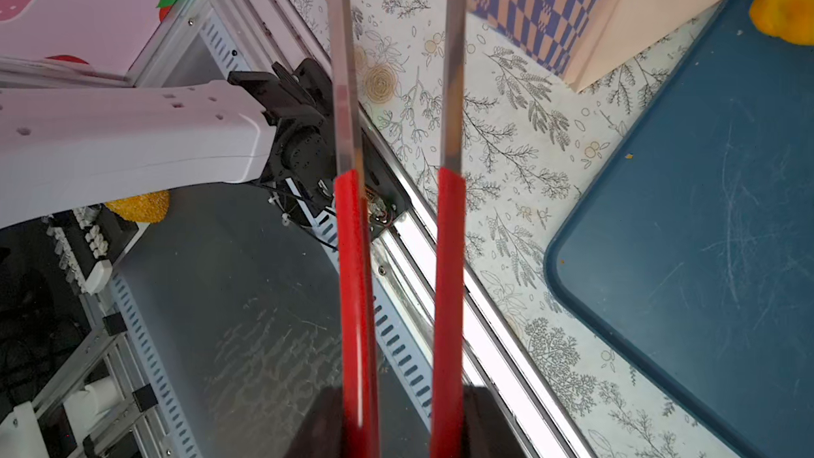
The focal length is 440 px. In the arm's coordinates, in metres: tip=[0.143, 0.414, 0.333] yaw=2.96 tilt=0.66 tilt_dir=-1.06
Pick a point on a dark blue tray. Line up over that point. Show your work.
Dark blue tray: at (701, 262)
Where the gripper would land: (397, 420)
Offset right in the picture ≈ 0.102 m
Offset up in the picture ≈ -0.006 m, ignoring height (the point only appears above the landing spot because of the viewpoint)
Picture right, in the arm's axes = (cos(yaw), sin(yaw)) = (cos(2.96), sin(2.96)) = (-0.984, 0.181)
Picture up, in the arm's axes = (-sin(yaw), cos(yaw)) = (-0.181, -0.984)
Move = offset right × picture right + offset up × picture up = 0.102 × (-0.984, 0.181) + (-0.006) × (-0.181, -0.984) = (-0.099, 0.024) m
Target = tip + move = (0.143, 0.414) + (-0.099, 0.024) = (0.044, 0.438) m
Length of the move = √((-0.099)² + 0.024²) = 0.102 m
Already lined up (within 0.02 m)? 0.102 ≥ 0.02, so no
